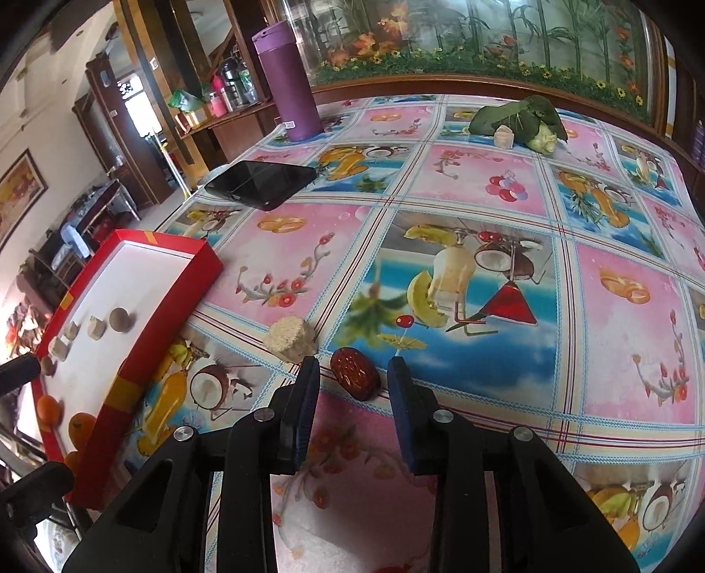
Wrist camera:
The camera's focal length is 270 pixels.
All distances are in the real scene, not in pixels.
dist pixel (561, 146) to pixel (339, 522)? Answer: 45.2 cm
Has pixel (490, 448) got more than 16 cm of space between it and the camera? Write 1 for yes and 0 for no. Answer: 0
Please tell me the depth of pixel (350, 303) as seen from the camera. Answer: 16.2 cm
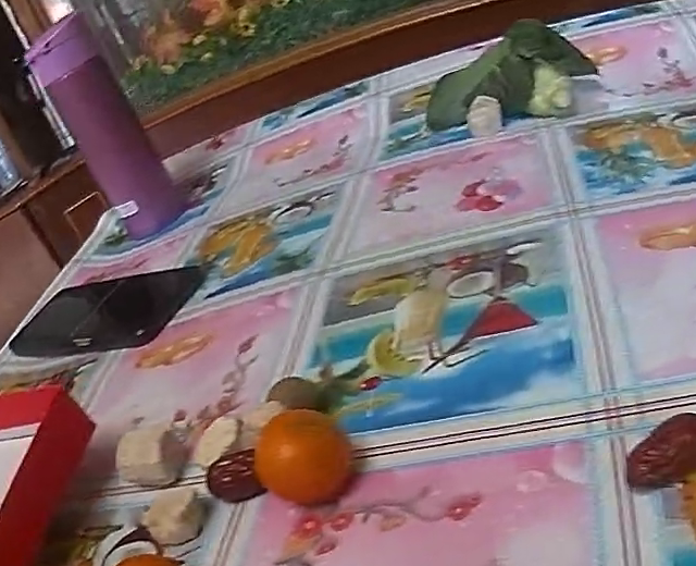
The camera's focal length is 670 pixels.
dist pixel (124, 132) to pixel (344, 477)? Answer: 45.0 cm
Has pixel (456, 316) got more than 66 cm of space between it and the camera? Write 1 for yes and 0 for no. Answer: 0
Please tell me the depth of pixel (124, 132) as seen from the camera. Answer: 57.5 cm
